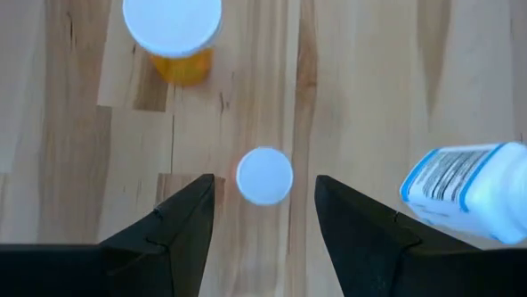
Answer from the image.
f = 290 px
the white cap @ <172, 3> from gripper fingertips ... 9.4 cm
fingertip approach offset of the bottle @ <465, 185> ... 4.0 cm
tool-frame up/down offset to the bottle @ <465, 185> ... down: 2.0 cm
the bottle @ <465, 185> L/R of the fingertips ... right
